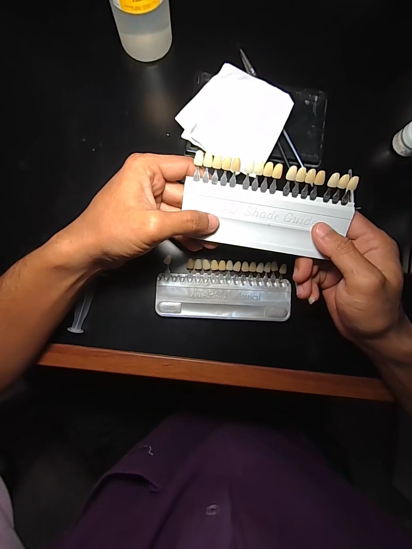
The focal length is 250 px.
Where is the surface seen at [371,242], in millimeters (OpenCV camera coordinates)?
(143, -28, 214)

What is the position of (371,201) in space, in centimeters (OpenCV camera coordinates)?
(22.7, -10.0, 34.1)

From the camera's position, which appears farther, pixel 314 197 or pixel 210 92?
pixel 210 92

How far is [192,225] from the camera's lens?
20.5 centimetres

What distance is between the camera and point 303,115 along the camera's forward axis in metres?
0.28

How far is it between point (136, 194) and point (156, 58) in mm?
215

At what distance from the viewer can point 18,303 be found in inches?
8.01

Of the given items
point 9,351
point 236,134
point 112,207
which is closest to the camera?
point 112,207

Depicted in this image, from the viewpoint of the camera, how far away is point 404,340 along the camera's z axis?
21.1 cm

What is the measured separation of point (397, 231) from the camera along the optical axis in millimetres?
313

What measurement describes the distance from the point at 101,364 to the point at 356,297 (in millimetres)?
256

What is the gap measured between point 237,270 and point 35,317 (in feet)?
0.66

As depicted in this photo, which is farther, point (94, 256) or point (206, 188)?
point (206, 188)

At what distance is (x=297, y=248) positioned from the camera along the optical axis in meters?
0.23

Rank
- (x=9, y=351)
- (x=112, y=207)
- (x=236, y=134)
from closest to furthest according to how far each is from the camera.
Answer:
(x=112, y=207) → (x=9, y=351) → (x=236, y=134)

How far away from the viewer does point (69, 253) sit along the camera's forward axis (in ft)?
0.64

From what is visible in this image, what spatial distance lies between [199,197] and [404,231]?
10.41 inches

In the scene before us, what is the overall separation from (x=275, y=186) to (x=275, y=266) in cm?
9.6

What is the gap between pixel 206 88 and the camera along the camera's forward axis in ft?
0.90

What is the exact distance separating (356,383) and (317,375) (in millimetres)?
45

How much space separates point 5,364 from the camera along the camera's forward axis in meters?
0.23

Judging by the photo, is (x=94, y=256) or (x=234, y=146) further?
(x=234, y=146)

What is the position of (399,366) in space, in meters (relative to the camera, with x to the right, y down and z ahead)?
(0.174, 0.083, 0.224)
